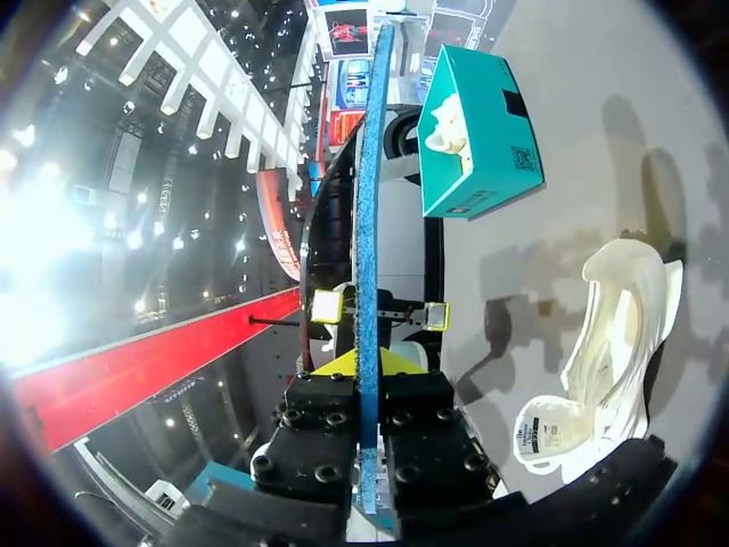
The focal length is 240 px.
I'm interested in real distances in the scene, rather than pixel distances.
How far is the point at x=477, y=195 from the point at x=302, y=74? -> About 338.3 inches apart.
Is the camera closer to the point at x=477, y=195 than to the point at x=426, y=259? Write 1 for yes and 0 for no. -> 1
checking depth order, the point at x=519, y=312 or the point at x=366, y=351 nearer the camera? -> The point at x=366, y=351 is closer.
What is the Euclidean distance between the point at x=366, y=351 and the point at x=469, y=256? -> ~26.2 inches
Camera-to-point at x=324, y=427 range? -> Roughly 2.7 inches.
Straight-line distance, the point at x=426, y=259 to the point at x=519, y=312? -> Just about 91.5 inches.
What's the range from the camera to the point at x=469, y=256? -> That's 26.5 inches.
